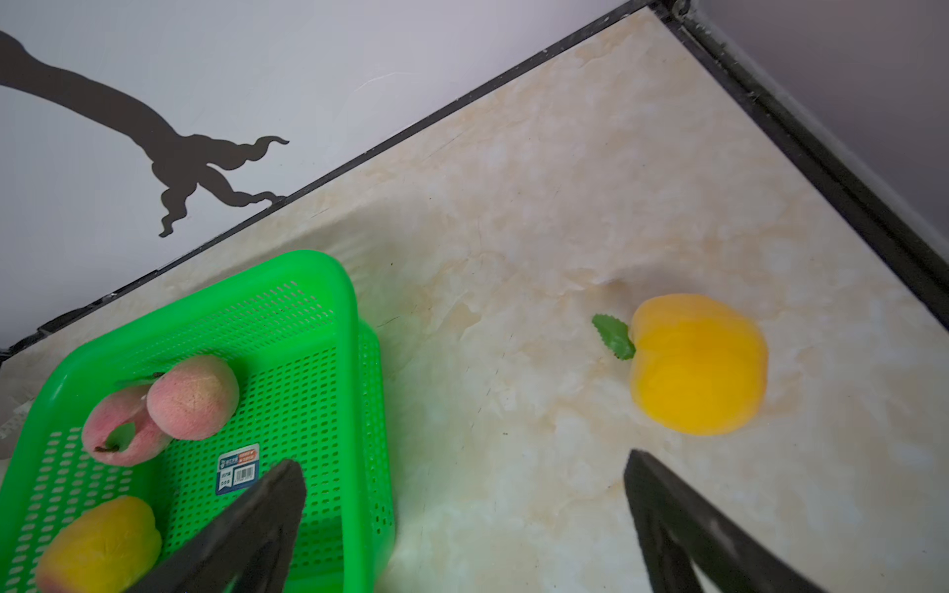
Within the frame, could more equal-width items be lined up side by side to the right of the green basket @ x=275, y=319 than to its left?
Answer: yes
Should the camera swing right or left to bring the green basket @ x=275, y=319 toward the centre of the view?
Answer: left
